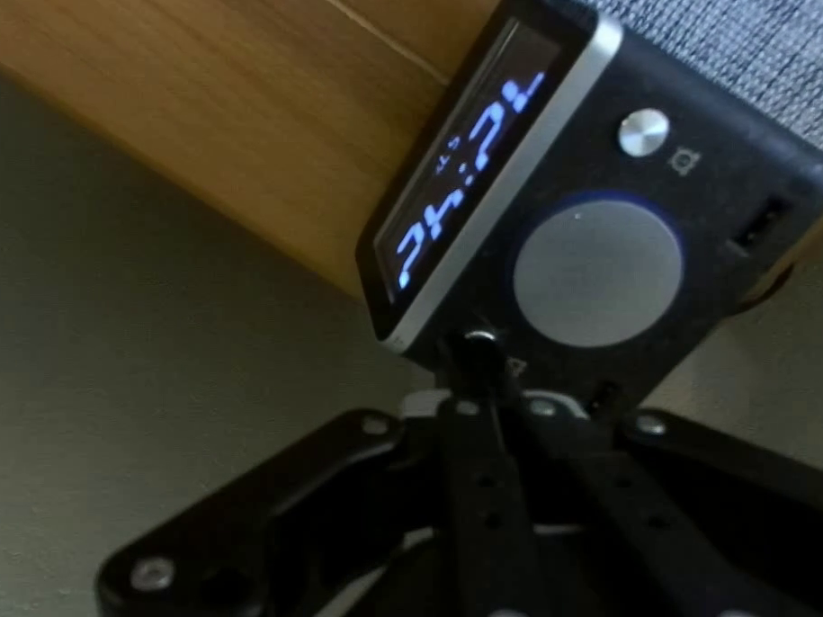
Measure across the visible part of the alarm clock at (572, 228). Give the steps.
Real span ≈ 10.1 cm
Endpoints: (421, 134), (719, 319)
Span in the image = √((719 - 421)² + (319 - 134)²) = 351 px
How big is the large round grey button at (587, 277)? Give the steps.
Real span ≈ 3.9 cm
Endpoints: (519, 305), (676, 242)
Span in the image = √((676 - 519)² + (305 - 242)²) = 169 px
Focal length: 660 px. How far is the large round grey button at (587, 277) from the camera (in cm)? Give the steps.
Distance from the camera = focal length × real span / span in the image = 660 × 3.9 / 169 = 15.2 cm
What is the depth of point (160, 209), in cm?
60.4
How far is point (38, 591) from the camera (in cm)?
34.7
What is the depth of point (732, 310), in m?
0.164
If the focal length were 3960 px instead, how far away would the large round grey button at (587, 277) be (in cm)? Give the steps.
Distance from the camera = focal length × real span / span in the image = 3960 × 3.9 / 169 = 91.4 cm
